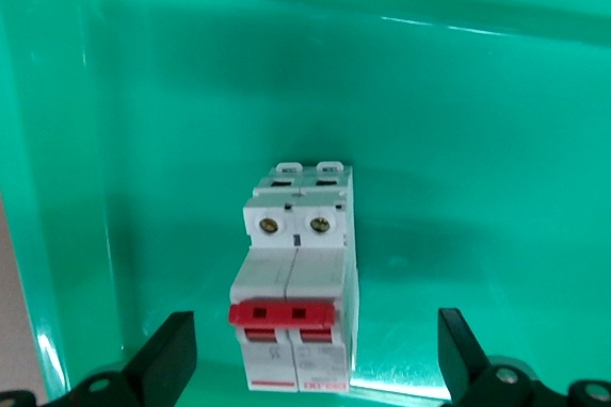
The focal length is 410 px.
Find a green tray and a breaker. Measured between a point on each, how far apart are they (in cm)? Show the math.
Green tray: at (481, 123), depth: about 16.7 cm
Breaker: at (293, 277), depth: about 13.1 cm
Gap in the image plane: about 8.9 cm
Depth gap = 16.7 - 13.1 = 3.6 cm
Distance = sqrt(gap in the image plane^2 + depth gap^2) = sqrt(8.9^2 + 3.6^2) = 9.6 cm
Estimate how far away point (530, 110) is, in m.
0.163
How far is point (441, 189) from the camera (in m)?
0.179
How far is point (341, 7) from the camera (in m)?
0.153
